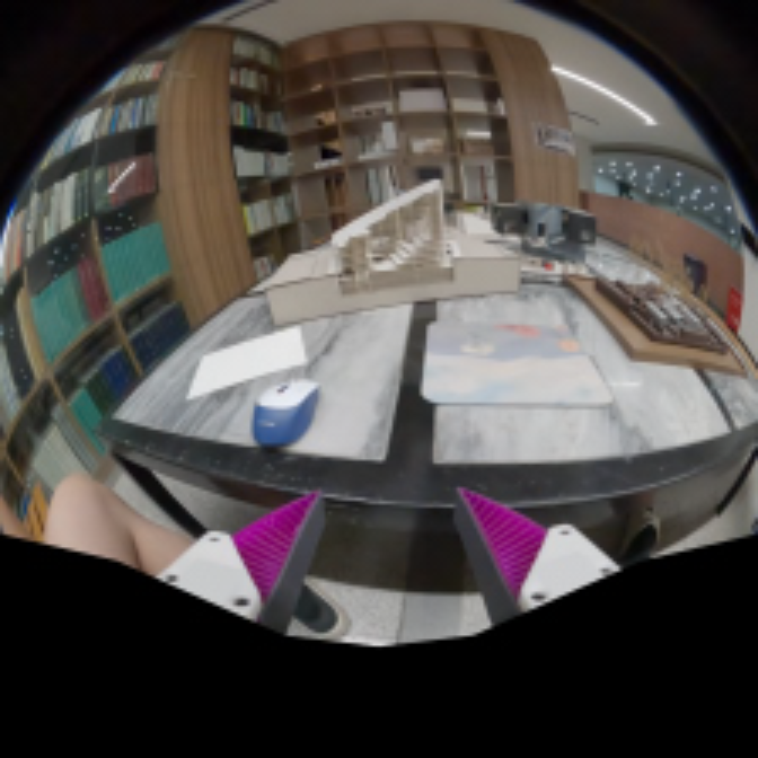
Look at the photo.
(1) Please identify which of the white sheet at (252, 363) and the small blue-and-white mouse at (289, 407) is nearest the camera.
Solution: The small blue-and-white mouse is nearer the lens.
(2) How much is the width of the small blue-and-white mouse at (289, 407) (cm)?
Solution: Close to 6.5 cm.
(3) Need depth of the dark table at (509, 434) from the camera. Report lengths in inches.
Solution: 11.2 in.
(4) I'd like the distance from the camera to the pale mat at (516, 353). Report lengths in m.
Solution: The camera is 0.405 m from the pale mat at (516, 353).
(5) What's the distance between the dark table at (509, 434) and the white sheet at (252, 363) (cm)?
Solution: Just about 40.0 cm.
